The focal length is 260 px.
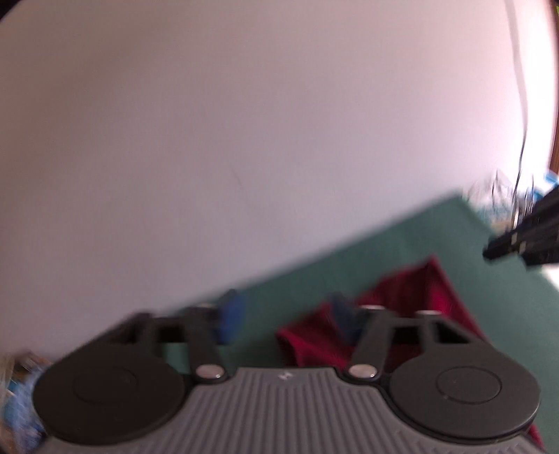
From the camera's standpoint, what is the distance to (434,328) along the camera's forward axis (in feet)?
0.249

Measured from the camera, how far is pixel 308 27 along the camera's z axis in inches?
12.02

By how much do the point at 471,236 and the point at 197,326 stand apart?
1.845 feet

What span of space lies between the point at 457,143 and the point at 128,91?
713 mm

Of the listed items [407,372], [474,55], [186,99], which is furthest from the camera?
[474,55]

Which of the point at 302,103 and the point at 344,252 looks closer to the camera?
the point at 302,103

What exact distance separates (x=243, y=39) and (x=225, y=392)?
1.343 ft

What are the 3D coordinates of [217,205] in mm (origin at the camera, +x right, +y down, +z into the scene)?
(-128, -52, 436)

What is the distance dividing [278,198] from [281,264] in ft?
0.485

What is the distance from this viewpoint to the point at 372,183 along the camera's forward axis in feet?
1.705

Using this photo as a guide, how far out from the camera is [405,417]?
0.137ft

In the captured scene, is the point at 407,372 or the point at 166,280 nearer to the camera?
the point at 407,372

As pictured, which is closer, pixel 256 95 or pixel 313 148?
pixel 256 95

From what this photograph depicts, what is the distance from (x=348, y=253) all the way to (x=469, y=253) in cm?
25.7

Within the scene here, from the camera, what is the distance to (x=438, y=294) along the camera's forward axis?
1.207 feet

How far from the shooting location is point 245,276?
536 millimetres

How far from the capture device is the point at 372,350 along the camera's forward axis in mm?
68

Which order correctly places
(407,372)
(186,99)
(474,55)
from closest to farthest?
(407,372) < (186,99) < (474,55)

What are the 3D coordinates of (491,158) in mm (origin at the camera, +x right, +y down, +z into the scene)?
(637, -243, 605)

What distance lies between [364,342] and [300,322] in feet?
1.203

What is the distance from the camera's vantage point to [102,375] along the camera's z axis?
47 millimetres

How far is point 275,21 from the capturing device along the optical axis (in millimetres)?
287

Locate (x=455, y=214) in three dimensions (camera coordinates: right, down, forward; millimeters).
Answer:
(388, -49, 516)
